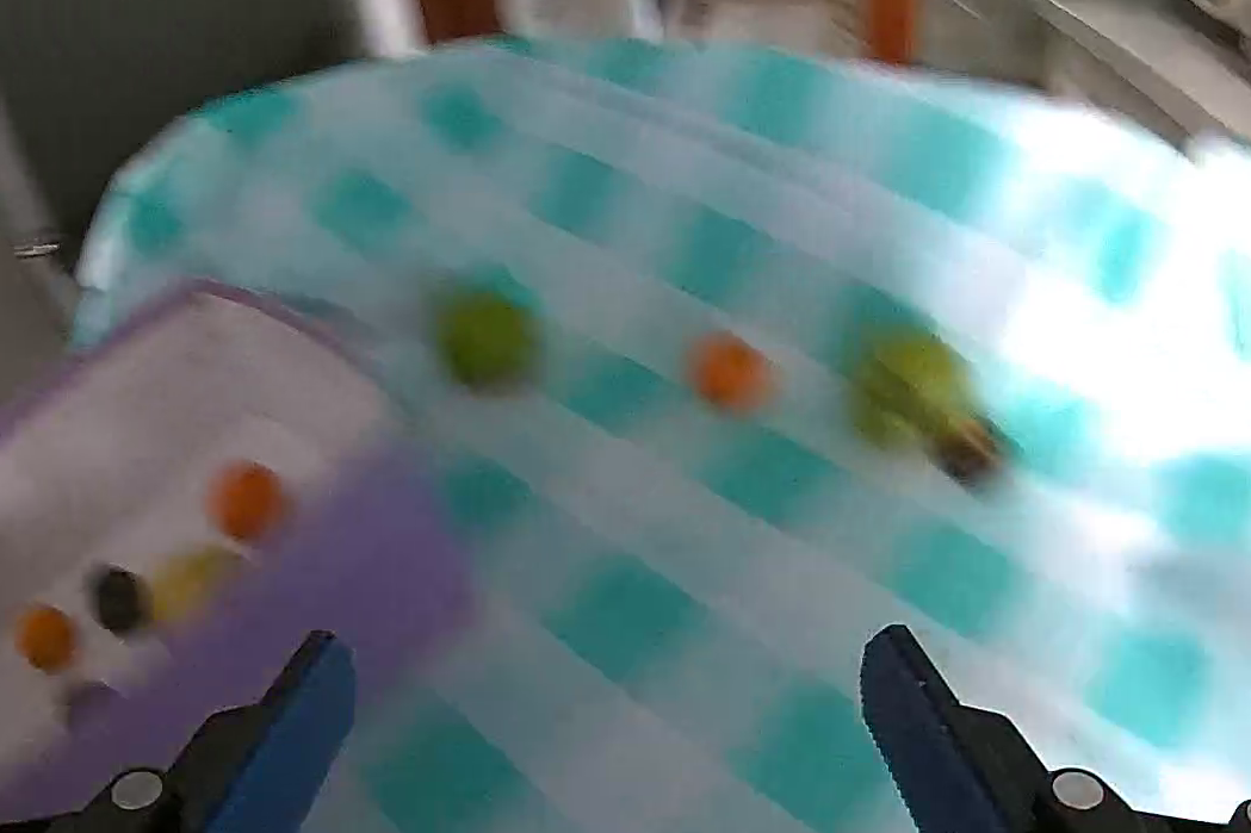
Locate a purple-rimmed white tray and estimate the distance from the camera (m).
<392, 561>, 0.299 m
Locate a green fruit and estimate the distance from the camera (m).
<485, 336>, 0.456 m
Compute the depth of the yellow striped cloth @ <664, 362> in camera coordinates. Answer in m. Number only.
yellow striped cloth not found
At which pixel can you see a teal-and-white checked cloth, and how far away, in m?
<725, 729>, 0.303 m
